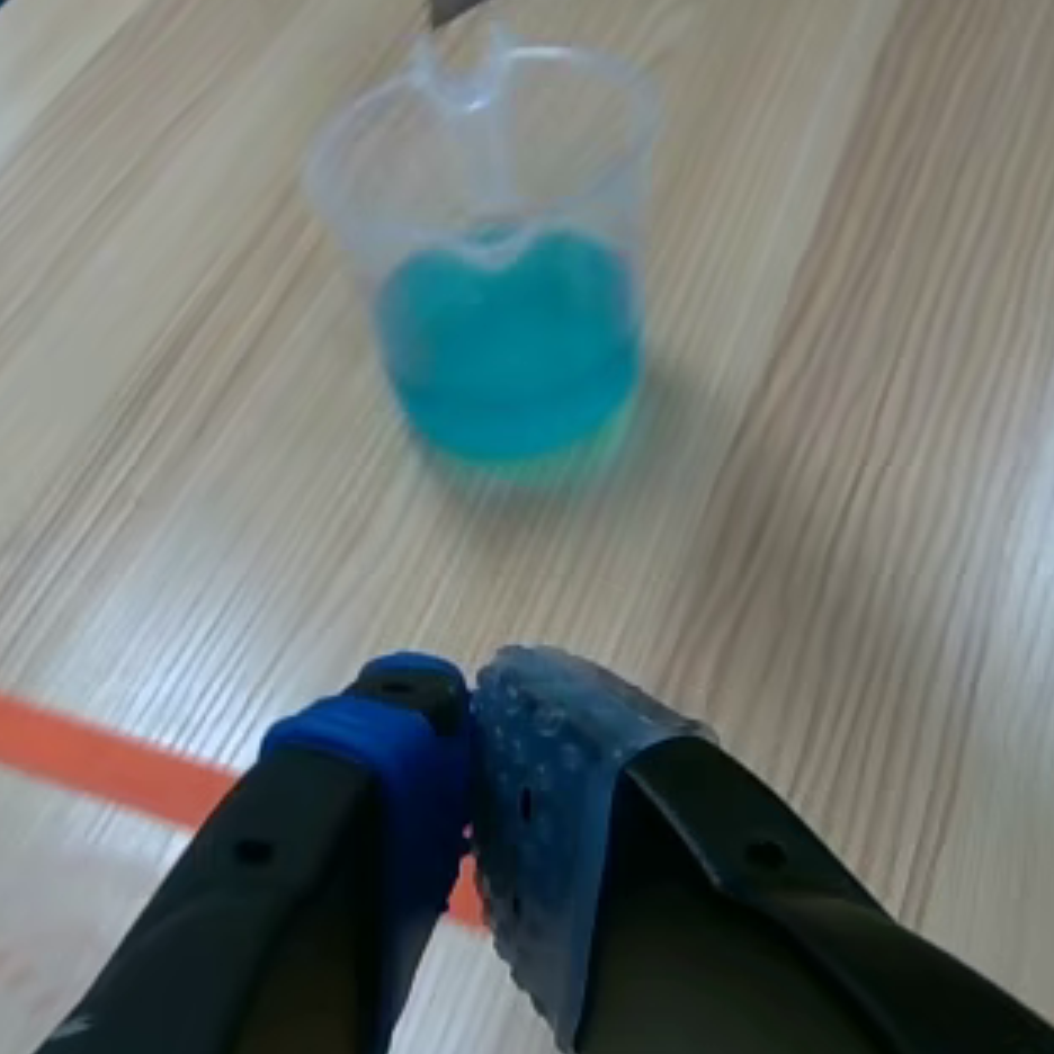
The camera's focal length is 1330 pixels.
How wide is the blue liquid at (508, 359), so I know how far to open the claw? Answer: About 70 millimeters.
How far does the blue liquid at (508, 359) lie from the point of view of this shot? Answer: About 356 millimeters.
